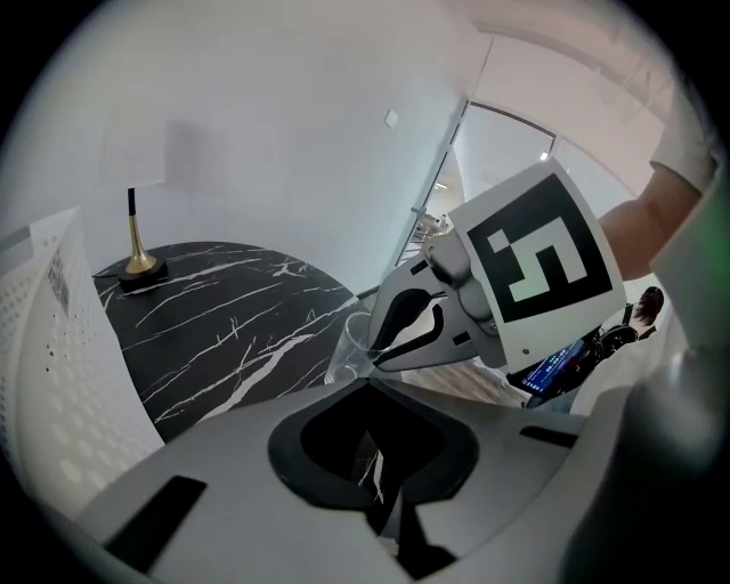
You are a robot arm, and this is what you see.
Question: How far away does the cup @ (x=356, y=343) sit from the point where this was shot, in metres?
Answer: 0.169 m

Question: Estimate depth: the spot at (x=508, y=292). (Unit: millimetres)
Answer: 64 mm

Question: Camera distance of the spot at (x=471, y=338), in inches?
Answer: 4.1 in

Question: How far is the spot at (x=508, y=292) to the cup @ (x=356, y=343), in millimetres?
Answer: 138 mm

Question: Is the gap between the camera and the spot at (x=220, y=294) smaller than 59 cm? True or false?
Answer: True

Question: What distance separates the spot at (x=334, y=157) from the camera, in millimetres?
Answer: 629 mm

